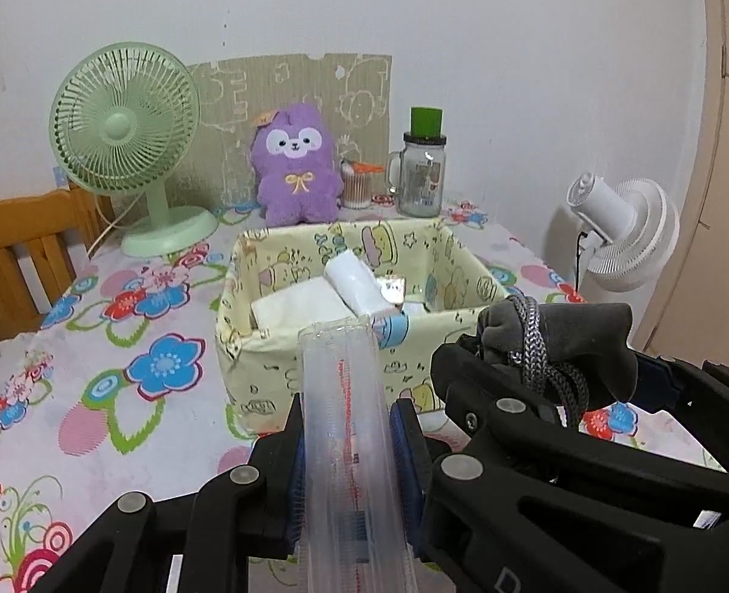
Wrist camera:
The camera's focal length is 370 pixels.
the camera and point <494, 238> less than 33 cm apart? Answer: no
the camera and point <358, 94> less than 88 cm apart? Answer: yes
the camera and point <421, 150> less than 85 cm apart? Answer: yes
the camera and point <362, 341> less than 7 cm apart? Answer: no
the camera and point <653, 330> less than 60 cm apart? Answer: no
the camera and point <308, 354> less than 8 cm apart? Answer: no
